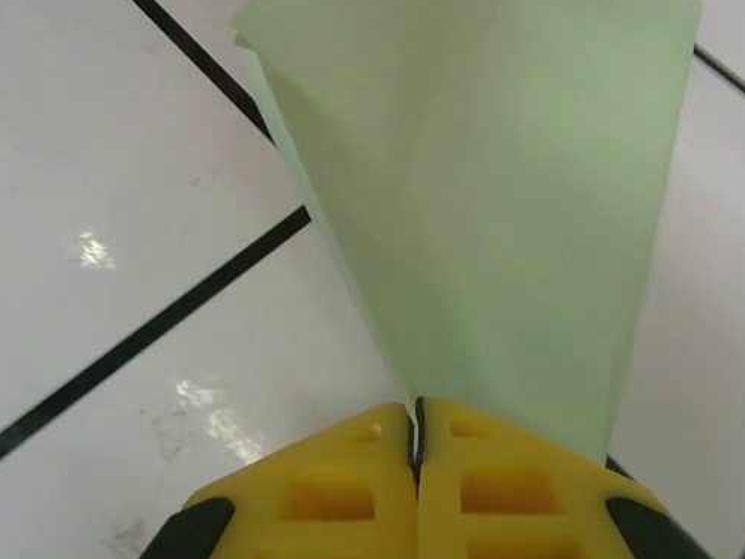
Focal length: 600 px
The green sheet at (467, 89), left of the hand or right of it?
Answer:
Right
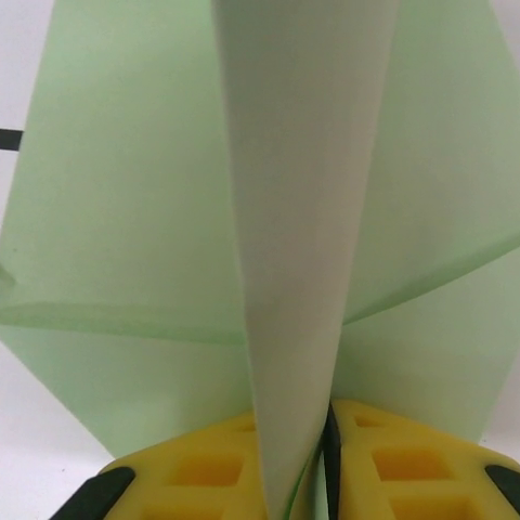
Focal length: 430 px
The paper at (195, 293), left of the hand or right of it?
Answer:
Left
